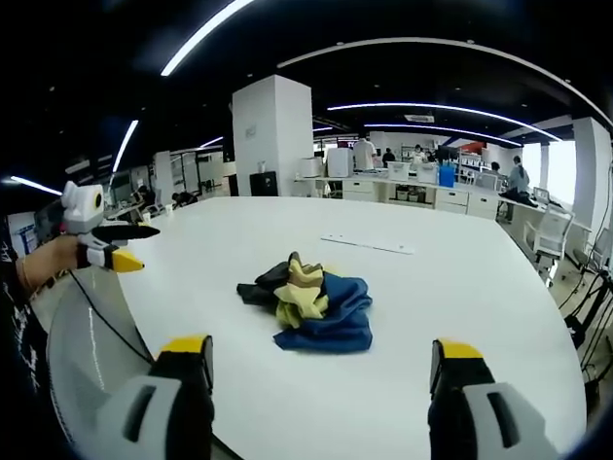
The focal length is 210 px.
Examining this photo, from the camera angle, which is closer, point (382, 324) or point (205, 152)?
point (382, 324)

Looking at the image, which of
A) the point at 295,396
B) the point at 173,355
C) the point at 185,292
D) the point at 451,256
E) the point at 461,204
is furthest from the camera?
the point at 461,204

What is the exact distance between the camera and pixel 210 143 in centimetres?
588.5

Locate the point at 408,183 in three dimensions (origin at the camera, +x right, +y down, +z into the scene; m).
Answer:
(1.162, -0.558, 2.120)

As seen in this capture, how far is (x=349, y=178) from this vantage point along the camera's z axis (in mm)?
2457

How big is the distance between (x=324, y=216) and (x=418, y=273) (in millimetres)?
551

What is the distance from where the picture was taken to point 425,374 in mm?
184

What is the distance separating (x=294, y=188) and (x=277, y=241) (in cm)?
261.5

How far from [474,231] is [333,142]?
6022 millimetres

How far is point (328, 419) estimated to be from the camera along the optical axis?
0.15 metres

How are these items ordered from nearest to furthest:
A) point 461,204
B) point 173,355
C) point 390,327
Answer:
point 173,355, point 390,327, point 461,204

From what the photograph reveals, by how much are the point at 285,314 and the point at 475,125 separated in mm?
7231

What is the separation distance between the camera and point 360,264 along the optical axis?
49.1 centimetres

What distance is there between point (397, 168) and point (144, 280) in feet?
8.10

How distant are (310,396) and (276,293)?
18.1 cm

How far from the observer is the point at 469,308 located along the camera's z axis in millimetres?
279

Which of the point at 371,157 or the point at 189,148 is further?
the point at 189,148

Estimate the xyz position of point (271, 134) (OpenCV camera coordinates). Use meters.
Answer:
(-0.528, -1.433, 2.811)

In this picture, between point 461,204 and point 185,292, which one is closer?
point 185,292

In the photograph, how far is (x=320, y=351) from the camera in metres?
0.26

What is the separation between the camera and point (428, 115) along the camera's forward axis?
4.59 meters

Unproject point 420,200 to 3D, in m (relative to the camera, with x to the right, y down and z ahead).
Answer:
(2.677, -0.731, 4.271)

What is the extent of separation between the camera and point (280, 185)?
9.731 feet
